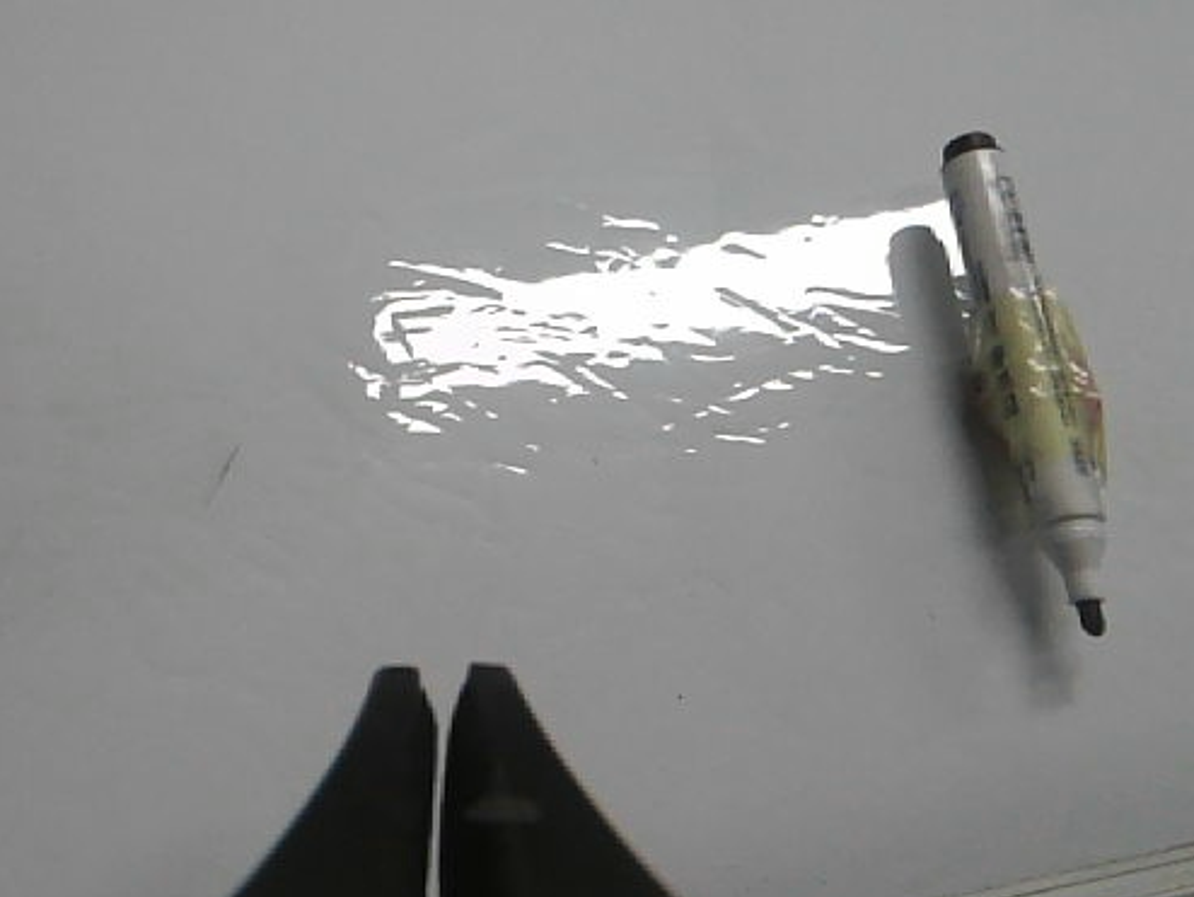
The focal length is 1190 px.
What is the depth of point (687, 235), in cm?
29.8
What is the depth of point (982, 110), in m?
0.315
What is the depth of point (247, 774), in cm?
24.0
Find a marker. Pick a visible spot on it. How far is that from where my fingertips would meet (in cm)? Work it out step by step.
Where the fingertips would meet: at (437, 752), depth ≈ 11.6 cm
Marker: at (1038, 395), depth ≈ 27.0 cm
Forward = object depth − fingertip depth = 27.0 − 11.6 = 15.4 cm
Right of the fingertips ≈ 13.4 cm
Down from the fingertips ≈ -3.7 cm
Total distance = √(forward² + right² + down²) = √(15.4² + 13.4² + (-3.7)²) = 20.7 cm
